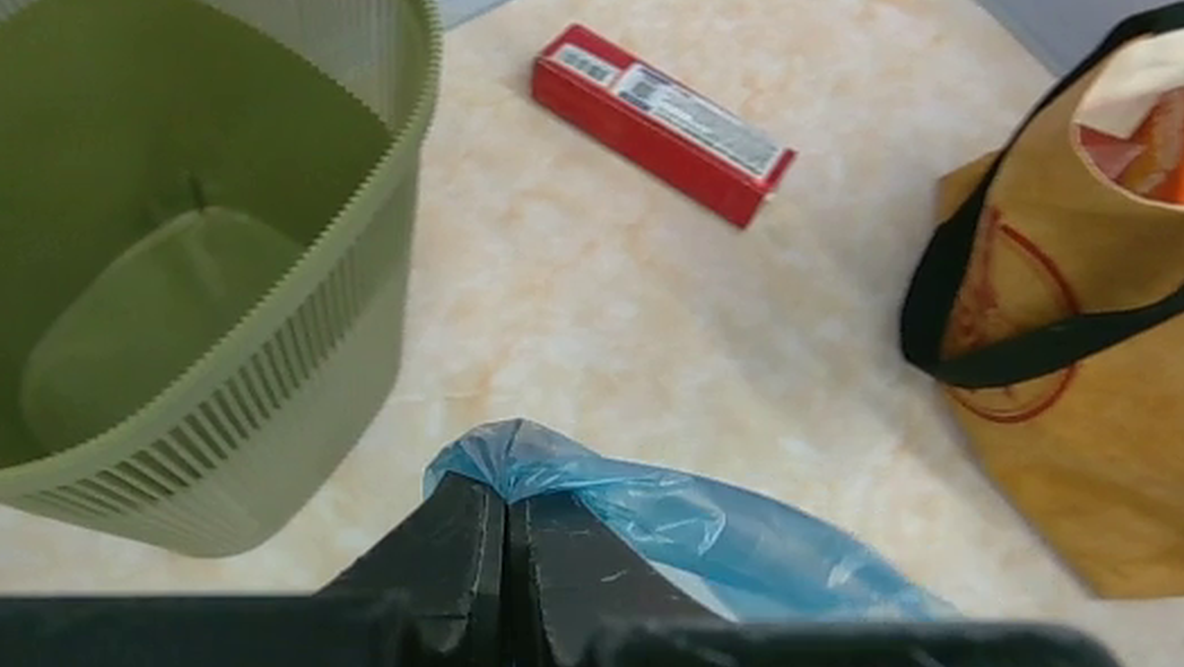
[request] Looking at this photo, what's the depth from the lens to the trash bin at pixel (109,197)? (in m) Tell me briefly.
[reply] It's roughly 0.531 m from the lens.
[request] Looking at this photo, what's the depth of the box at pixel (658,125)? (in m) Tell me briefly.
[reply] It's roughly 0.597 m from the lens.
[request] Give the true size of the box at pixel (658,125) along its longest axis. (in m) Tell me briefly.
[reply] I make the box at pixel (658,125) about 0.186 m.
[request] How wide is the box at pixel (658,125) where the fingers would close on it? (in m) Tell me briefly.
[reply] Approximately 0.063 m.
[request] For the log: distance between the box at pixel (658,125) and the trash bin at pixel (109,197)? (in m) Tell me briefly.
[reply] It comes to 0.354 m.
